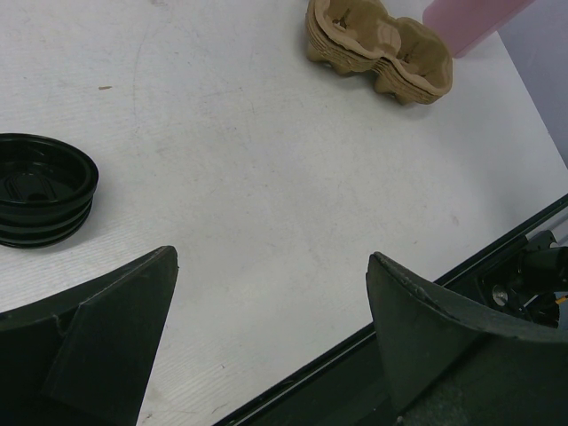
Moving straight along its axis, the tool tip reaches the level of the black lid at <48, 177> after 124 millimeters.
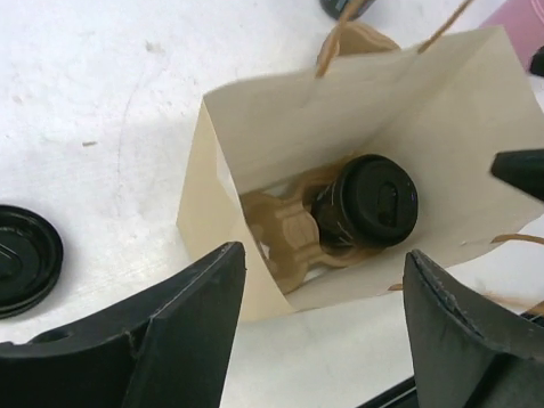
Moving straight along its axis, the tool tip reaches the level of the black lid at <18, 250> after 120 millimeters.
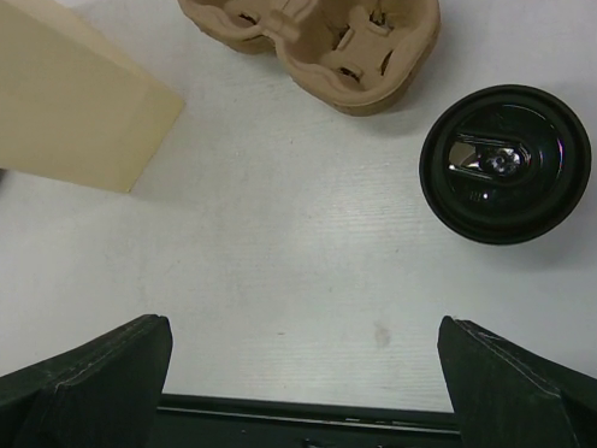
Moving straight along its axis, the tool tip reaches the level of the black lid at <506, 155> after 109 millimeters.
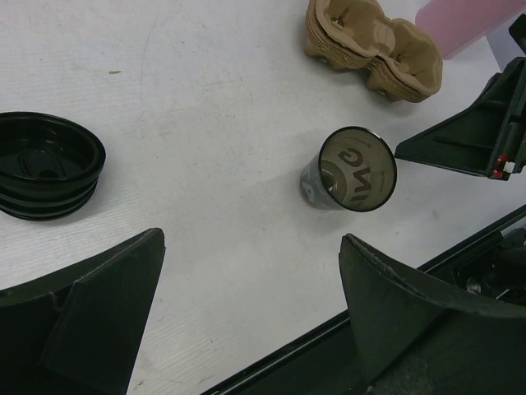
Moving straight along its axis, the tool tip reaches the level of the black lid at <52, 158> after 119 millimeters.
